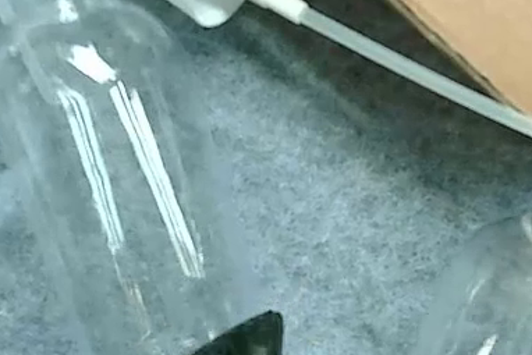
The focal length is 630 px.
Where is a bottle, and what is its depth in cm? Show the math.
Location: (105, 138)
Opposite edges: (22, 181), (204, 110)
Span in pixels = √((204 - 22)² + (181 - 110)²) = 195 px
Real span ≈ 4.9 cm
Depth = focal length · real span / span in pixels = 630 · 4.9 / 195 = 15.8 cm
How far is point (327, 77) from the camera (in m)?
0.153
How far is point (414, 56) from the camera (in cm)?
15.3
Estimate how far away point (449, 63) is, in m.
0.154
